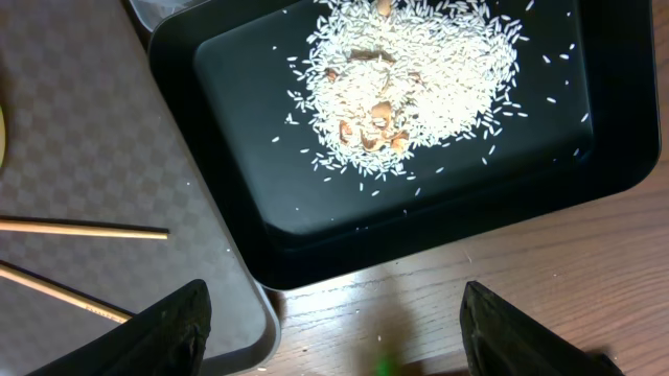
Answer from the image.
lateral correction for the chopstick at 49,291 (inches; count right as positive) ... -9.7
estimated depth of the chopstick at 49,291 (inches) ... 11.5
